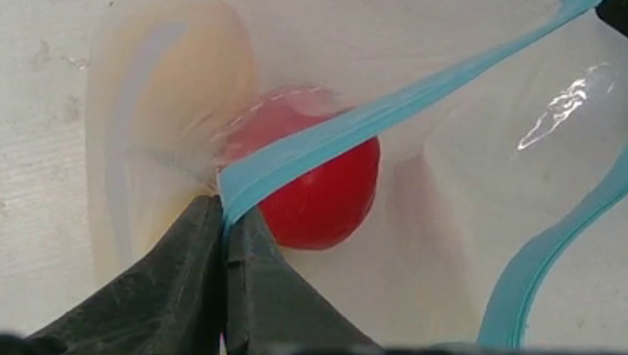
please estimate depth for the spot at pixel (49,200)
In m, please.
0.396 m.
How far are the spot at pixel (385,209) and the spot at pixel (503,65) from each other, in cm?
Around 11.5 cm, point to point.
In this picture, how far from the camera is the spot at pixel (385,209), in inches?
16.7 in, roughly.
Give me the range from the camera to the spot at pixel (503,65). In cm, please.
Around 44.4 cm.
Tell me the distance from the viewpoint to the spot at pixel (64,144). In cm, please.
It's about 40.1 cm away.
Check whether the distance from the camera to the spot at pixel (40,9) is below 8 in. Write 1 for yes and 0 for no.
0
